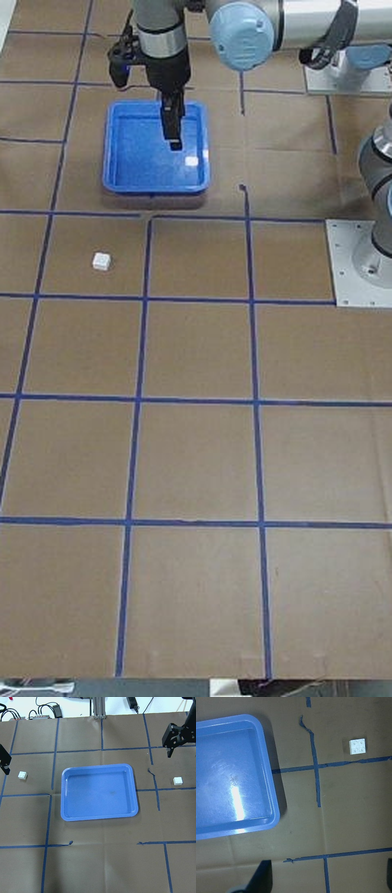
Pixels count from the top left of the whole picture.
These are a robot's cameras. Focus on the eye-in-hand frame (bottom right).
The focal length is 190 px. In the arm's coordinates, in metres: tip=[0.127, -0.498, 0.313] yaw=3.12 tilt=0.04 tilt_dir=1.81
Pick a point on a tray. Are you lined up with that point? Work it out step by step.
Tray: pixel (223, 774)
Spot straight below the gripper: (318, 799)
Gap right in the picture ~ -0.228 m
Gap up in the picture ~ 0.068 m
Picture right, in the arm's axes = (cos(yaw), sin(yaw)) = (cos(3.12), sin(3.12)) = (-1.000, 0.022)
Picture up, in the arm's axes = (-sin(yaw), cos(yaw)) = (-0.022, -1.000)
Move = gap right * picture right + gap up * picture up = -0.228 * (-1.000, 0.022) + 0.068 * (-0.022, -1.000) = (0.227, -0.073) m
New position = tip + move = (0.127, -0.498) + (0.227, -0.073) = (0.354, -0.571) m
Length of the move = sqrt(0.227**2 + (-0.073)**2) = 0.238 m
Lined up (within 0.02 m)? 0.238 >= 0.02, so no
